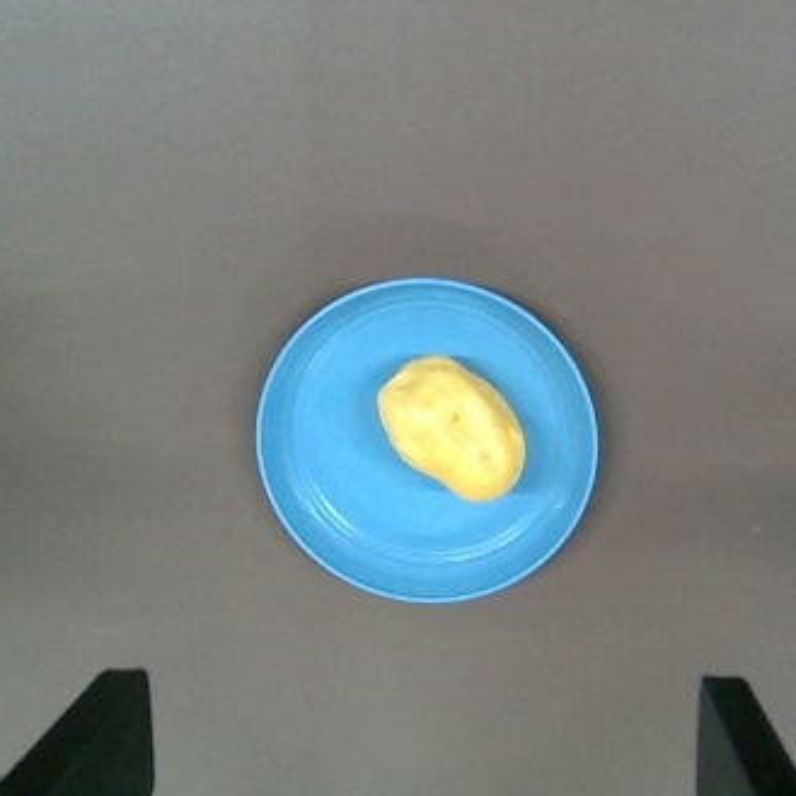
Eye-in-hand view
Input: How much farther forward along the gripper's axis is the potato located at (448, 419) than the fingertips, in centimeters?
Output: Around 33.8cm to go.
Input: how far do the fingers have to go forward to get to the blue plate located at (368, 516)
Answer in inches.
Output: About 15.8in.
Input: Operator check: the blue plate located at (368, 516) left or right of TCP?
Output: The blue plate located at (368, 516)? left.
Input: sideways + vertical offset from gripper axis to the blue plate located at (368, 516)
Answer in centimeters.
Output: It's 6.2cm left and 8.4cm down.
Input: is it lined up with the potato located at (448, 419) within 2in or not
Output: Yes.
